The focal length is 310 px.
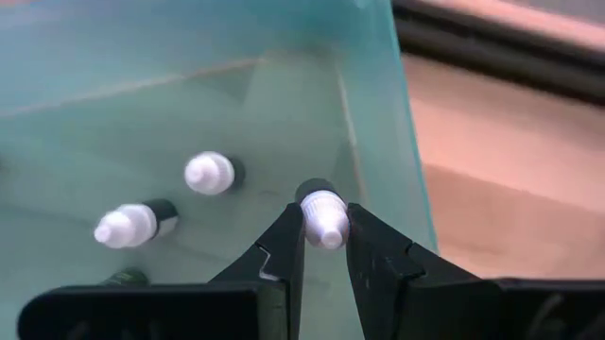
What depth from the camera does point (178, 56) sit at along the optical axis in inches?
6.43

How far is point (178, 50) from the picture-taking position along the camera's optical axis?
0.163 m

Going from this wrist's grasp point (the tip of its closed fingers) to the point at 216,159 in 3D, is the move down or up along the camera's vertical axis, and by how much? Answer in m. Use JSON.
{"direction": "up", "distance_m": 0.022}

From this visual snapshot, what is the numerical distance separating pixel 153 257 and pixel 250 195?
6.2cm

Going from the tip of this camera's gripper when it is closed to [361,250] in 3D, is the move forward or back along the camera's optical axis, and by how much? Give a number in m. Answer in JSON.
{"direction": "back", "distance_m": 0.023}

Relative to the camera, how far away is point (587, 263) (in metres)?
0.162

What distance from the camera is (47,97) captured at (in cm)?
16.5

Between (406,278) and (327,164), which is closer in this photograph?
(406,278)

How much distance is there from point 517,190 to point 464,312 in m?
0.151

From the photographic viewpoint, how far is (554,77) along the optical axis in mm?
152

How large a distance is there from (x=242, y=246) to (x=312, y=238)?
0.079 meters

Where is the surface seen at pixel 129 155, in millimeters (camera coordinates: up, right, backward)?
(7, -92, -165)

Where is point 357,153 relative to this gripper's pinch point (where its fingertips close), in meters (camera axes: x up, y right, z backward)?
(0.026, 0.019, -0.054)

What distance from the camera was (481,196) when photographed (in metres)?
0.163

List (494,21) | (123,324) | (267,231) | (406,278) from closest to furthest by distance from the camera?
1. (123,324)
2. (406,278)
3. (267,231)
4. (494,21)

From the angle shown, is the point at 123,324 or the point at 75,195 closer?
the point at 123,324

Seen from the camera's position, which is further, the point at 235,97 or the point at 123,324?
the point at 235,97

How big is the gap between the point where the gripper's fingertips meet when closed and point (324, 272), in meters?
0.065

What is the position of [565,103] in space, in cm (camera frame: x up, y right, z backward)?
(3.5, 14.2, -16.3)

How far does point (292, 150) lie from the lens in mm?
164

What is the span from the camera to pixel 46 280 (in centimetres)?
16.4

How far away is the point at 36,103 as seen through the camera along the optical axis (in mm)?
165

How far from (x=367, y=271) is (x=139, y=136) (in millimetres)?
141

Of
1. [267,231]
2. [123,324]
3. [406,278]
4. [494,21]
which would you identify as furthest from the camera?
[494,21]

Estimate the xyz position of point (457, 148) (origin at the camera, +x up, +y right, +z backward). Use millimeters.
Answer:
(10, 83, -164)

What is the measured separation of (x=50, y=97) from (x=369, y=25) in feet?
0.575

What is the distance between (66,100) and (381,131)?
171 mm
